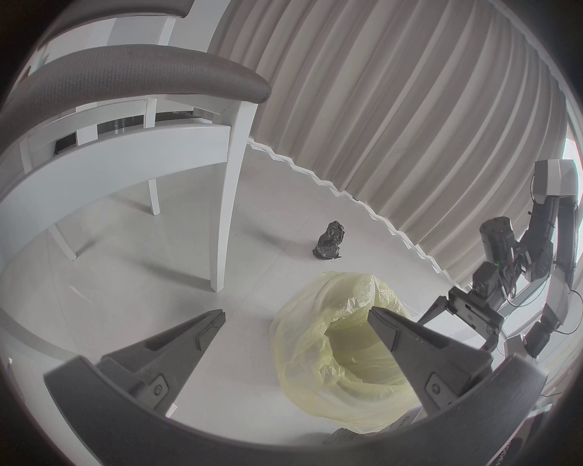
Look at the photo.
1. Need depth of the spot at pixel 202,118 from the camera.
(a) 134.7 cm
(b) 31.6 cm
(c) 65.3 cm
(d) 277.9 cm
(a)
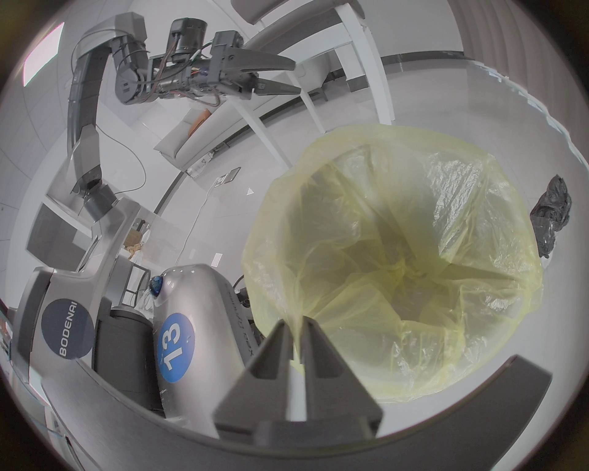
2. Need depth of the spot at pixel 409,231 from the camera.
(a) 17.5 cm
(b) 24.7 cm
(a)
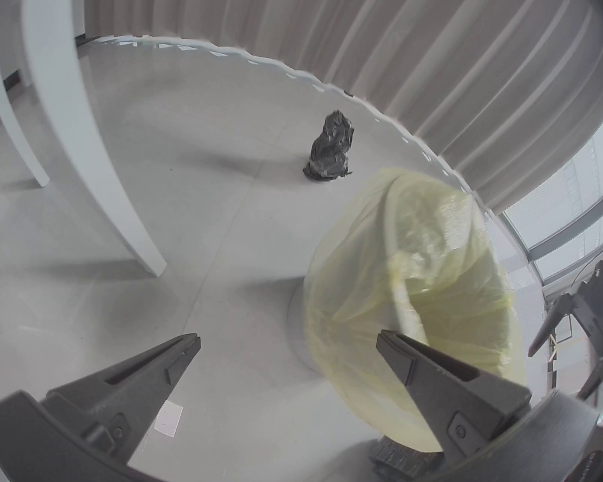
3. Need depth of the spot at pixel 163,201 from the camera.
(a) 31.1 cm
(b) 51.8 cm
(a)
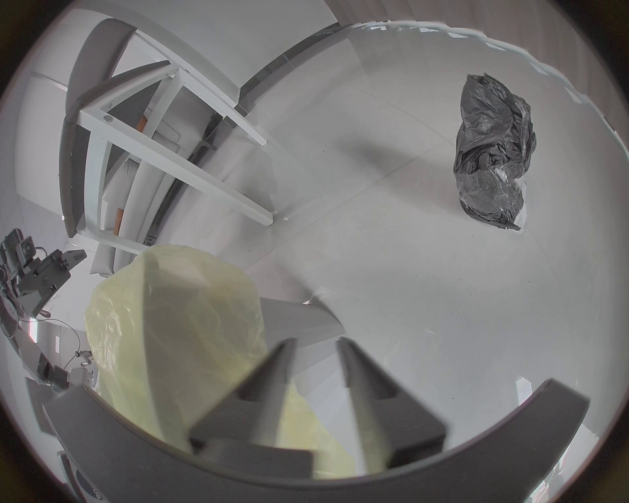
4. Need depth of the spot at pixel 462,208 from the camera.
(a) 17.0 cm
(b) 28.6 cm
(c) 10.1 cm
(a)
